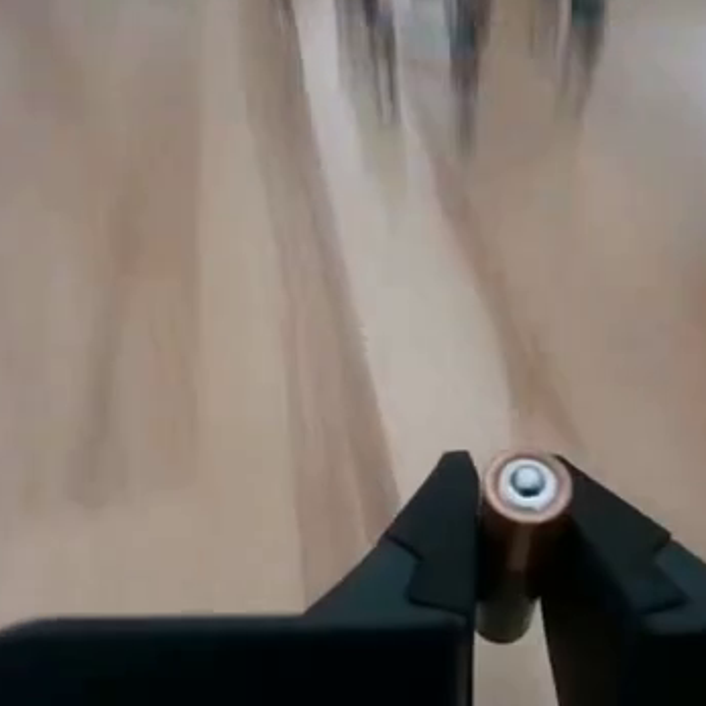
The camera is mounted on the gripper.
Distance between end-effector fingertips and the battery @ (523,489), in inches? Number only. 1
